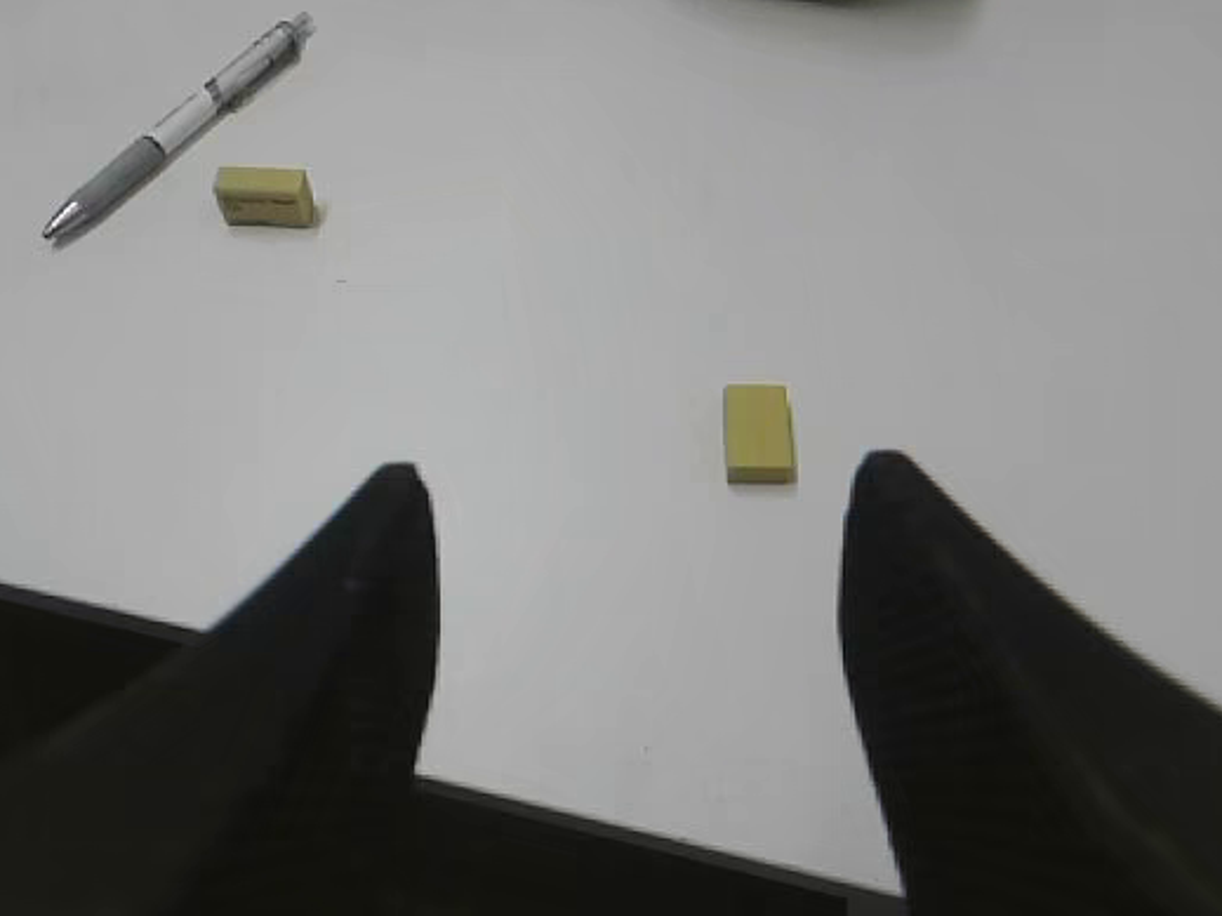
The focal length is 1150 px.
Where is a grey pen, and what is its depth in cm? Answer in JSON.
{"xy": [283, 43], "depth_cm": 49.0}
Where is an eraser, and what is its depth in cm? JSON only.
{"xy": [759, 420], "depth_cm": 38.0}
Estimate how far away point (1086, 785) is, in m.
0.066
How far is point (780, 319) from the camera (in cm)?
41.8
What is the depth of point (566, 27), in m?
0.514
